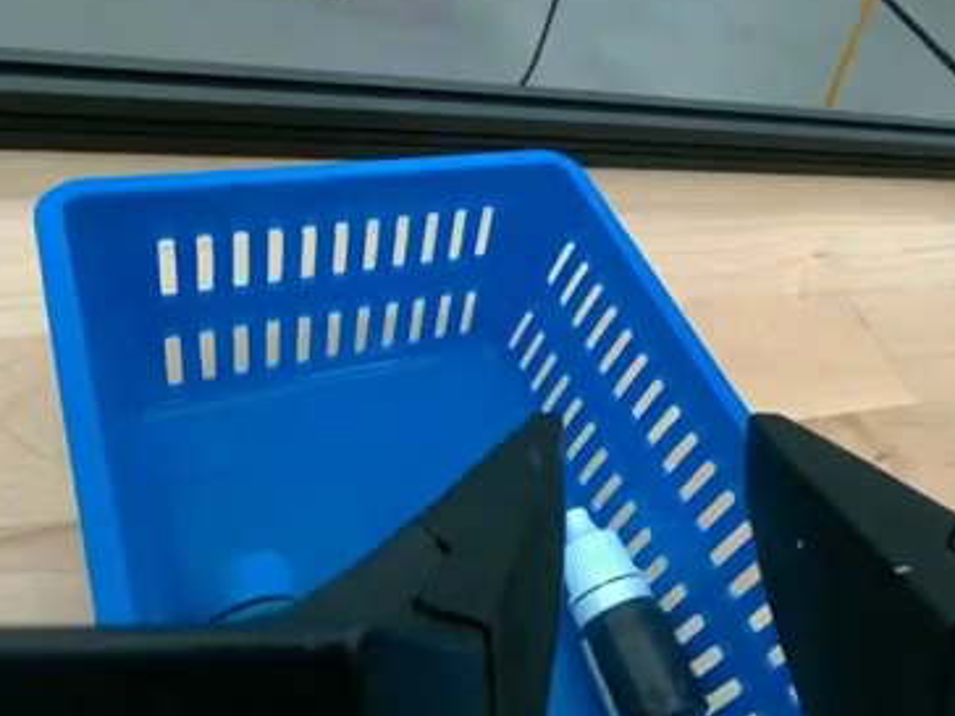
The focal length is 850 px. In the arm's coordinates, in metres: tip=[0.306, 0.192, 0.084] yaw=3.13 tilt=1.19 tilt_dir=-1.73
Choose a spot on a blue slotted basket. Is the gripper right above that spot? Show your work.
Blue slotted basket: at (386, 392)
Spot straight below the gripper: (464, 698)
Offset right in the image ~ -0.027 m
Offset up in the image ~ 0.069 m
Image right, in the arm's axes = (cos(yaw), sin(yaw)) = (cos(3.13), sin(3.13)) = (-1.000, 0.012)
Image up, in the arm's axes = (-sin(yaw), cos(yaw)) = (-0.012, -1.000)
Move = offset right * image right + offset up * image up = -0.027 * (-1.000, 0.012) + 0.069 * (-0.012, -1.000) = (0.026, -0.069) m
New position = tip + move = (0.306, 0.192) + (0.026, -0.069) = (0.332, 0.123) m
Distance to move = sqrt(0.026**2 + (-0.069)**2) = 0.074 m
Lined up (within 0.02 m)? 0.074 >= 0.02, so no
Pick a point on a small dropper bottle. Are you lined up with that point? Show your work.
Small dropper bottle: at (620, 612)
Spot straight below the gripper: (464, 698)
Offset right in the image ~ 0.027 m
Offset up in the image ~ 0.014 m
Image right, in the arm's axes = (cos(yaw), sin(yaw)) = (cos(3.13), sin(3.13)) = (-1.000, 0.012)
Image up, in the arm's axes = (-sin(yaw), cos(yaw)) = (-0.012, -1.000)
Move = offset right * image right + offset up * image up = 0.027 * (-1.000, 0.012) + 0.014 * (-0.012, -1.000) = (-0.027, -0.014) m
New position = tip + move = (0.306, 0.192) + (-0.027, -0.014) = (0.279, 0.178) m
Distance to move = sqrt((-0.027)**2 + (-0.014)**2) = 0.030 m
Lined up (within 0.02 m)? 0.030 >= 0.02, so no
